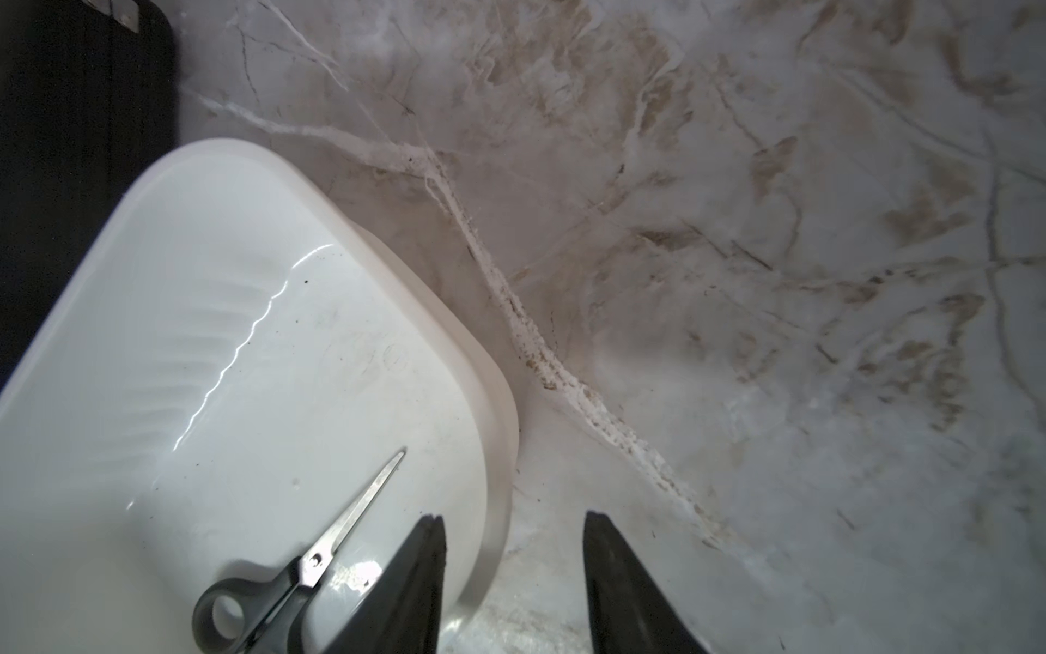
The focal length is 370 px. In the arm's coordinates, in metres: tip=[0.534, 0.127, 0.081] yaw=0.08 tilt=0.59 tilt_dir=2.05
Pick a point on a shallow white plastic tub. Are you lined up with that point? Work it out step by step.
Shallow white plastic tub: pixel (245, 352)
Where the gripper would land: (554, 465)
Gap right in the image ≈ -0.154 m
Gap up in the image ≈ 0.042 m
Image right, in the arm's axes = (cos(yaw), sin(yaw)) = (cos(0.08), sin(0.08)) = (0.997, 0.080)
Image up, in the arm's axes = (-sin(yaw), cos(yaw)) = (-0.080, 0.997)
Move = gap right × image right + gap up × image up = -0.154 × (0.997, 0.080) + 0.042 × (-0.080, 0.997) = (-0.157, 0.030) m
Target = tip + move = (0.534, 0.127) + (-0.157, 0.030) = (0.377, 0.157) m
Distance to move = √((-0.157)² + 0.030²) = 0.160 m
Lined up (within 0.02 m)? 0.160 ≥ 0.02, so no
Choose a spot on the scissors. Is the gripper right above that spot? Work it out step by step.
Scissors: pixel (274, 603)
Where the gripper would land: (554, 465)
Gap right in the image ≈ -0.133 m
Gap up in the image ≈ -0.069 m
Image right, in the arm's axes = (cos(yaw), sin(yaw)) = (cos(0.08), sin(0.08)) = (0.997, 0.080)
Image up, in the arm's axes = (-sin(yaw), cos(yaw)) = (-0.080, 0.997)
Move = gap right × image right + gap up × image up = -0.133 × (0.997, 0.080) + (-0.069) × (-0.080, 0.997) = (-0.127, -0.079) m
Target = tip + move = (0.534, 0.127) + (-0.127, -0.079) = (0.407, 0.048) m
Distance to move = √((-0.127)² + (-0.079)²) = 0.150 m
Lined up (within 0.02 m)? 0.150 ≥ 0.02, so no
